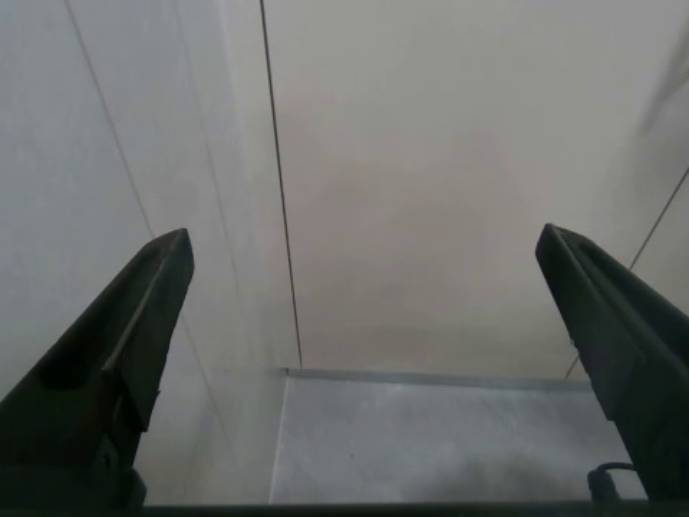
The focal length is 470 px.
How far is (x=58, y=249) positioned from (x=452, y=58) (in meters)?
0.395

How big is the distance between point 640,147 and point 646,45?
11.4 cm

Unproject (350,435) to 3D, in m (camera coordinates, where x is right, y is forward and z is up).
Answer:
(0.010, 0.728, -0.278)

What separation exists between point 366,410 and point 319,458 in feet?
0.357

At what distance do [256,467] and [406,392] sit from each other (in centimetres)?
30.9

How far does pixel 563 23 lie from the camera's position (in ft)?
1.429

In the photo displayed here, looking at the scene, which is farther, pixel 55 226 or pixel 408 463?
pixel 408 463

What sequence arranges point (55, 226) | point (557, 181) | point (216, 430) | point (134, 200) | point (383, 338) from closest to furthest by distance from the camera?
point (55, 226)
point (134, 200)
point (216, 430)
point (557, 181)
point (383, 338)

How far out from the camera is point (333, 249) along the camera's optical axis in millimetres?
620

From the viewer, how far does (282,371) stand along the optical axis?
2.485 feet

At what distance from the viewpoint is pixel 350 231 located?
601 millimetres

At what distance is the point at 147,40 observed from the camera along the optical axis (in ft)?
0.902

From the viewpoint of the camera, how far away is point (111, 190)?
0.766ft

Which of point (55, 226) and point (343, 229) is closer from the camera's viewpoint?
point (55, 226)

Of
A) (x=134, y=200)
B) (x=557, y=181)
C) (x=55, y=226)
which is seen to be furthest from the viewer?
(x=557, y=181)

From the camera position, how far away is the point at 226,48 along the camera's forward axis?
1.474 feet

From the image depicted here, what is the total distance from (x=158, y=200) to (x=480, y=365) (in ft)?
2.096

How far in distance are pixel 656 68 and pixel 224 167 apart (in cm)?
43.0

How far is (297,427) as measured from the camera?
0.732 meters

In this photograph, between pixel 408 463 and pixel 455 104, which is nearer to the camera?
pixel 455 104

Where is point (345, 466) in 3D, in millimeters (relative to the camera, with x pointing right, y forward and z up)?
(1, 696, -311)

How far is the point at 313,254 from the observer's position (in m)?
0.629

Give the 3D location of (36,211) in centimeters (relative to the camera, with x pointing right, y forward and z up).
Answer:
(-12.0, 17.9, 1.8)
